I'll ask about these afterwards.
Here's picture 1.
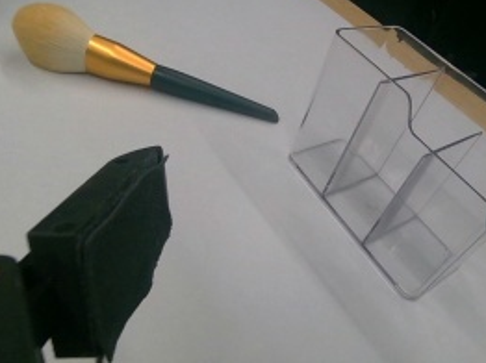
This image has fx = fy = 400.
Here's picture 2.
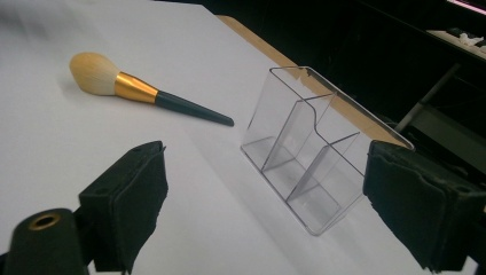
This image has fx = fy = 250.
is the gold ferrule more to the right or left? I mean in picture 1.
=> left
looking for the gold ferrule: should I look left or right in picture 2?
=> left
